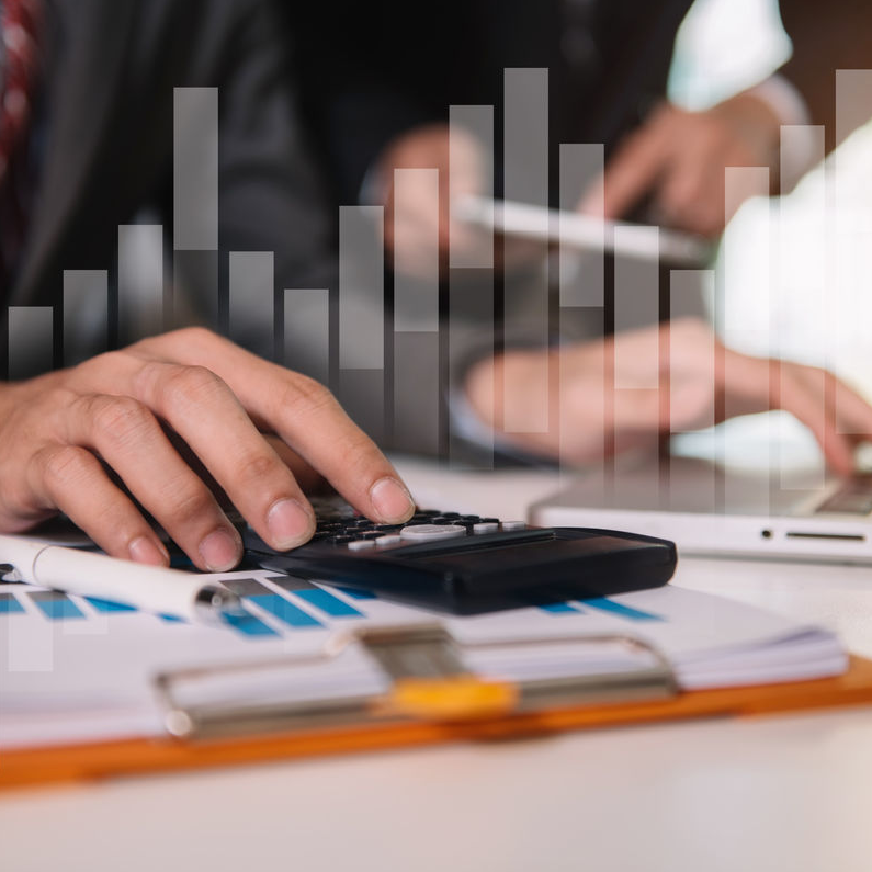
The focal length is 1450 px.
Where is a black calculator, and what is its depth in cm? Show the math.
Pixel: (471, 559)
Endpoints: (247, 546), (672, 567)
Span in pixels = √((672 − 247)² + (567 − 546)²) = 426 px
Actual span ≈ 12.7 cm
Distance = focal length × actual span / span in pixels = 1450 × 12.7 / 426 = 43.2 cm
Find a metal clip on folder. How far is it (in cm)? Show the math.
Pixel: (412, 687)
Endpoints: (163, 703), (669, 666)
Span in pixels = √((669 − 163)² + (703 − 666)²) = 507 px
Actual span ≈ 11.9 cm
Distance = focal length × actual span / span in pixels = 1450 × 11.9 / 507 = 34.0 cm
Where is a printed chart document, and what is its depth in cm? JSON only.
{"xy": [120, 652], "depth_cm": 36.6}
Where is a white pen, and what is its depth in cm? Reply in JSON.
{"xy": [81, 572], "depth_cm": 42.0}
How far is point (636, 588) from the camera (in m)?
0.442
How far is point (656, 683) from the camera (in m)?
0.360
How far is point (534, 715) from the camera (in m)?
0.355
